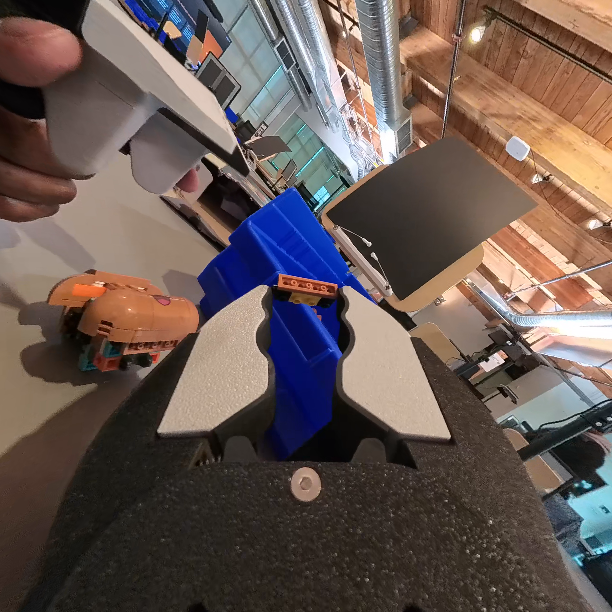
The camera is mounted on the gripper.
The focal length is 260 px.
Range to the point at (366, 31) in cm? Digits only.

282.6

Is the distance from the camera to the blue bin near (281, 245) greater than the distance to the point at (474, 215)? True or false?

false

Looking at this photo, is the light stand near (424, 215) farther from the camera than the point at (216, 278)? True or false?

true

Roughly how far is the blue bin near (281, 245) from the light stand near (424, 215) in the actual scene in cm? Digits only.

46.1

Which sits in front relative to the camera, the point at (24, 164) or the point at (593, 492)?

point at (24, 164)

how far the point at (366, 31) from the point at (24, 164)
(Unit: cm) Digits only.

408.0

Guess how far the point at (42, 238) is from the lens. (Unit: cm) Digits only.

18.4

Say the depth of the point at (125, 600). (Unit: cm) Digits only.

3.7

